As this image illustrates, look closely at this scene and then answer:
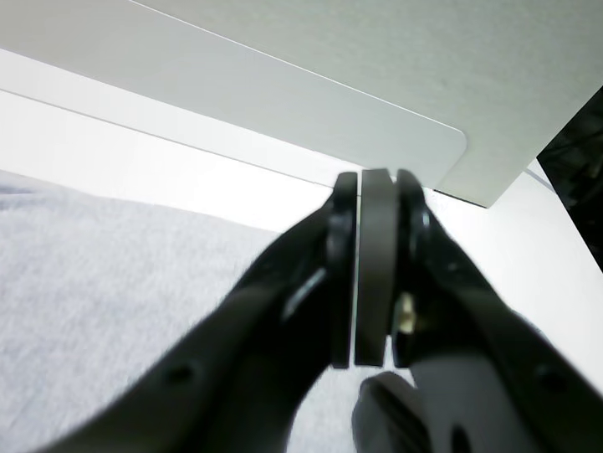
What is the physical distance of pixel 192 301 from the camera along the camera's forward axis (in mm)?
395

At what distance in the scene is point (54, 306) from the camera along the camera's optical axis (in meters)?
0.357

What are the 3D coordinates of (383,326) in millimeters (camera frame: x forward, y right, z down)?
(100, 18, 22)

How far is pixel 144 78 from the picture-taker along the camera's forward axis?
518 millimetres

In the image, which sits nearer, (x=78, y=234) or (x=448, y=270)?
(x=448, y=270)

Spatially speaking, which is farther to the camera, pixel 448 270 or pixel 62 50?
pixel 62 50

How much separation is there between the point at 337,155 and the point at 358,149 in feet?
0.091

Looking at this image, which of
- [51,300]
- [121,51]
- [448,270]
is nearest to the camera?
[448,270]

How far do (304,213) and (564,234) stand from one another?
47.5 cm

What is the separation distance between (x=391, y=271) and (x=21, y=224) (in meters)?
0.373

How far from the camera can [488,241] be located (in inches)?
23.83

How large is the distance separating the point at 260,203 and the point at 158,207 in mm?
101

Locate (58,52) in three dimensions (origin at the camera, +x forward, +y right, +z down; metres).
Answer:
(0.504, -0.242, -0.176)

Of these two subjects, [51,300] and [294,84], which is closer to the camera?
[51,300]

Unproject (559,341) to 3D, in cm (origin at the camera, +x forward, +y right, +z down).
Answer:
(53.0, 32.6, 14.6)

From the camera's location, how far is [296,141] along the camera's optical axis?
1.831 ft

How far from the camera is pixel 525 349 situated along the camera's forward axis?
0.210ft

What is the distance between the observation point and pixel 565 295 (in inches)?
23.41

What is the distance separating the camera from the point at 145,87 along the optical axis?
1.728ft

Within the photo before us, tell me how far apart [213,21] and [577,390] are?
480mm

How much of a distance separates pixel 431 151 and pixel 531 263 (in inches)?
9.27

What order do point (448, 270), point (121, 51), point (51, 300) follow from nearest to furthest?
point (448, 270)
point (51, 300)
point (121, 51)

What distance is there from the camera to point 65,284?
14.58 inches
